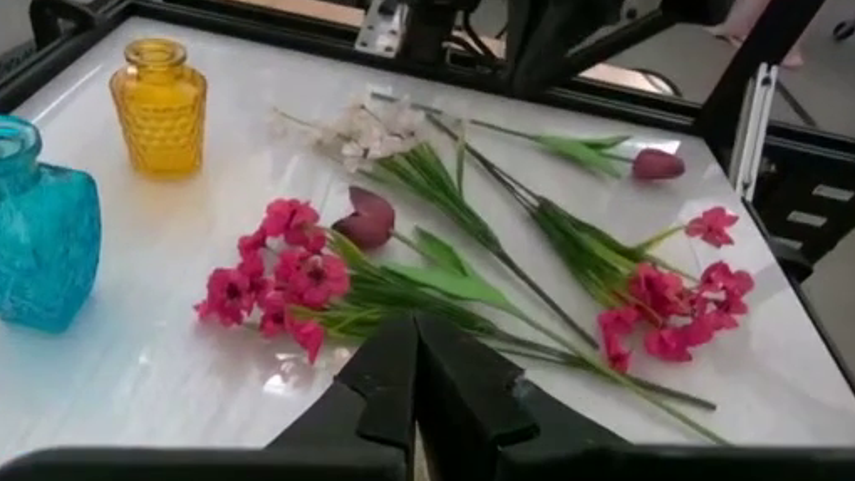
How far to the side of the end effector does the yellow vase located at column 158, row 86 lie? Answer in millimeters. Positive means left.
169

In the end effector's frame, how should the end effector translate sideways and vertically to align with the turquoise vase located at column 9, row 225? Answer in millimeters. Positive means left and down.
[191, 29]

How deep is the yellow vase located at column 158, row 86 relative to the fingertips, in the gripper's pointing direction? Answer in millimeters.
347

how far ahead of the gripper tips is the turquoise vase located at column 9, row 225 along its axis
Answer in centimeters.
16.9

